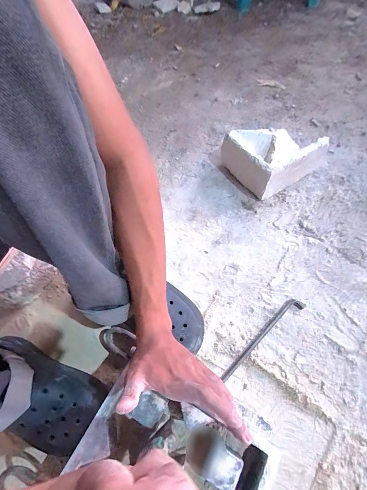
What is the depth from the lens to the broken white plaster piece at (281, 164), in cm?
62.5
